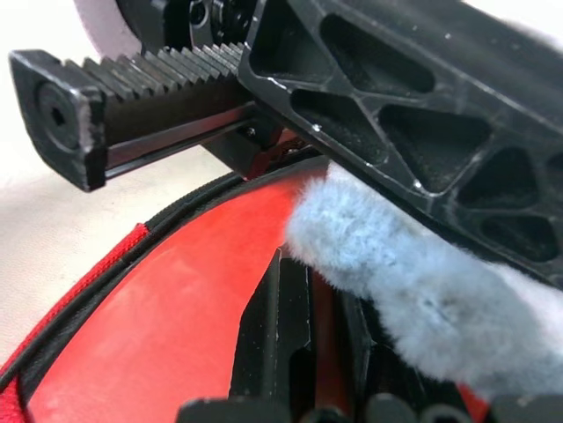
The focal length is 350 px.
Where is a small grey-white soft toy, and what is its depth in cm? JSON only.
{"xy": [466, 319], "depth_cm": 5.6}
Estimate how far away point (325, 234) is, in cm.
6.1
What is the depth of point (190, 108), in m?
0.061
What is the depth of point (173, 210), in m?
0.119
